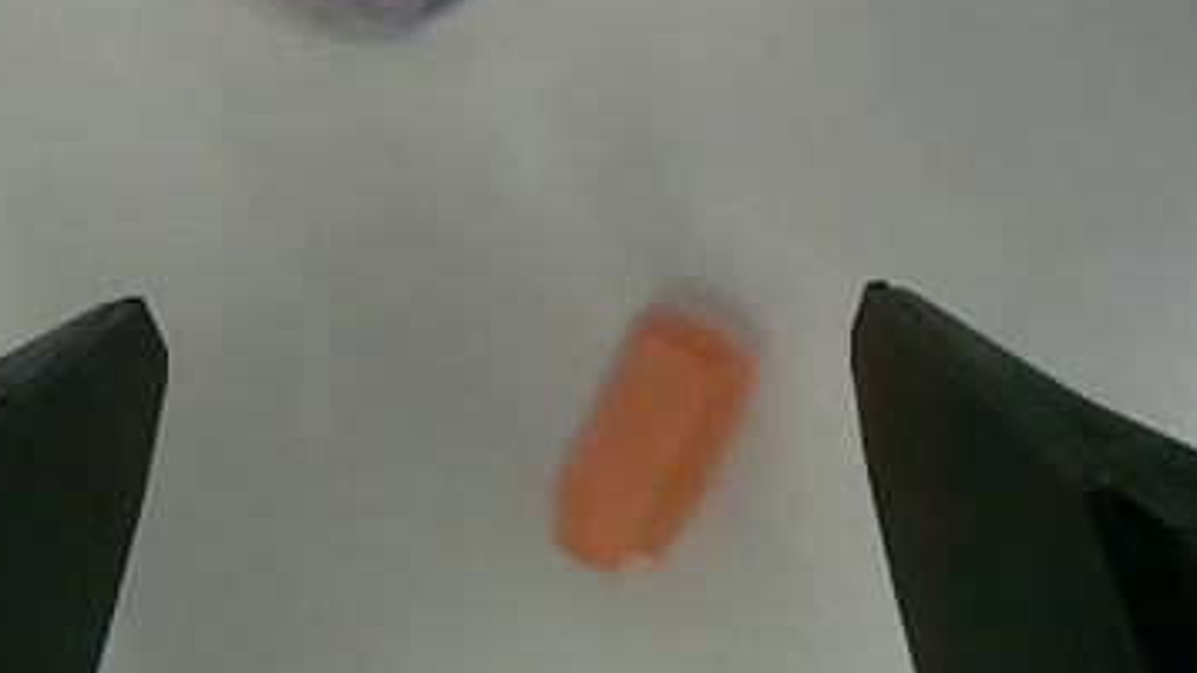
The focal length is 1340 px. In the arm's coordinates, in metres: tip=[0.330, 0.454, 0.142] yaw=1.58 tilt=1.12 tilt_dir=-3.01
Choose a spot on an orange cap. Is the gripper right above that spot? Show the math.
Orange cap: pixel (647, 452)
Spot straight below the gripper: (654, 374)
Gap right in the image ≈ -0.002 m
Gap up in the image ≈ -0.014 m
Image right, in the arm's axes = (cos(yaw), sin(yaw)) = (cos(1.58), sin(1.58)) = (-0.009, 1.000)
Image up, in the arm's axes = (-sin(yaw), cos(yaw)) = (-1.000, -0.009)
Move = gap right · image right + gap up · image up = -0.002 · (-0.009, 1.000) + (-0.014) · (-1.000, -0.009) = (0.014, -0.002) m
Target = tip + move = (0.330, 0.454) + (0.014, -0.002) = (0.344, 0.452) m
Length of the move = √(0.014² + (-0.002)²) = 0.014 m
Lined up (within 0.02 m)? 0.014 < 0.02, so yes
